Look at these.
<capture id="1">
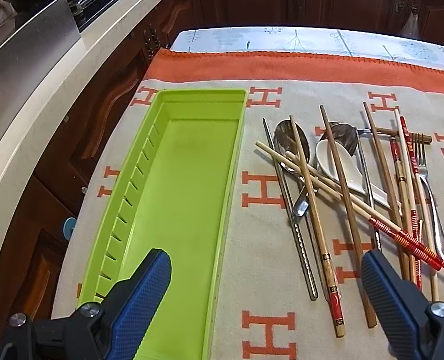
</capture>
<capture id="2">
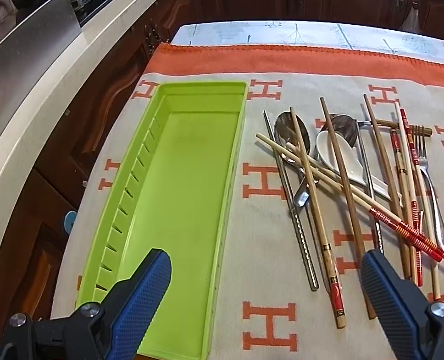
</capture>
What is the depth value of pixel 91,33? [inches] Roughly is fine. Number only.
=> 15
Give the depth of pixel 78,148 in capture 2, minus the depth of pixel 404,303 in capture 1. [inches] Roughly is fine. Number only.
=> 13
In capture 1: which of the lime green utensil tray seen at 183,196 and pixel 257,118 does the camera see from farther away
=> pixel 257,118
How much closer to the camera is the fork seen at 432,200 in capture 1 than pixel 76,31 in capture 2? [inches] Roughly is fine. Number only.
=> 6
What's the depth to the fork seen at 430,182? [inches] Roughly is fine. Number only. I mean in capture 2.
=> 10
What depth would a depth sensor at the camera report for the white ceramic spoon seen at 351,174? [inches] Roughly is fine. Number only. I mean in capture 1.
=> 11
